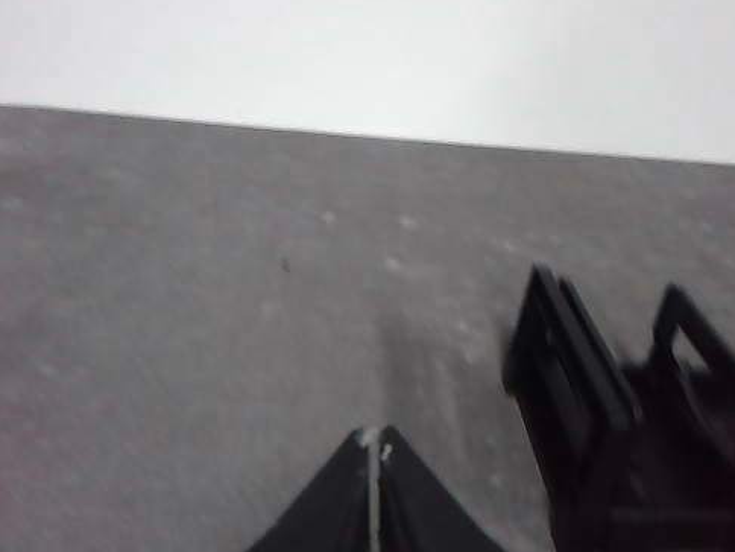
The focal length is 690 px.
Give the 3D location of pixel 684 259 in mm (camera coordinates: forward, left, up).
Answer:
(552, -253, 13)

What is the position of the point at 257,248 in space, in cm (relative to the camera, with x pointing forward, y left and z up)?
(50.3, 8.0, 2.0)

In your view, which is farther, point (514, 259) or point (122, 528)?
point (514, 259)

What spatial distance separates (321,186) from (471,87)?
0.696ft

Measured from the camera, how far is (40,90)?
2.321ft

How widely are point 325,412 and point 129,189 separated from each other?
30.8 centimetres

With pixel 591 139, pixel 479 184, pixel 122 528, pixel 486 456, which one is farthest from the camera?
pixel 591 139

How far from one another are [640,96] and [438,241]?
1.078ft

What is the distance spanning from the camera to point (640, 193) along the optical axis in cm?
66.1

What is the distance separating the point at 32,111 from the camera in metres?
0.703

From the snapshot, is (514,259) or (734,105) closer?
(514,259)

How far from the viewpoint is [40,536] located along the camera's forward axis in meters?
0.283

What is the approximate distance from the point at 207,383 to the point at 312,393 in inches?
2.23

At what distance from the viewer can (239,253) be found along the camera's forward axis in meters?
0.497

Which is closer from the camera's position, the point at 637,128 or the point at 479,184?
the point at 479,184

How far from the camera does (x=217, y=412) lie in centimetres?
35.3

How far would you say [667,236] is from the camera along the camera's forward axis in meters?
0.586

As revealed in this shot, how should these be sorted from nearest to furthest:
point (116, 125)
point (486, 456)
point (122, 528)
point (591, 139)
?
point (122, 528) < point (486, 456) < point (116, 125) < point (591, 139)

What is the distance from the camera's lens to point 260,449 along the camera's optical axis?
0.334 meters

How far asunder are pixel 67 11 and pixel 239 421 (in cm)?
50.8

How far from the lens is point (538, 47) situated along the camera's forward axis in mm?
692

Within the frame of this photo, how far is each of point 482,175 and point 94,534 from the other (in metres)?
0.487

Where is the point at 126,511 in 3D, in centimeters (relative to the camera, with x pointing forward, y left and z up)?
(29.7, 10.3, -10.1)
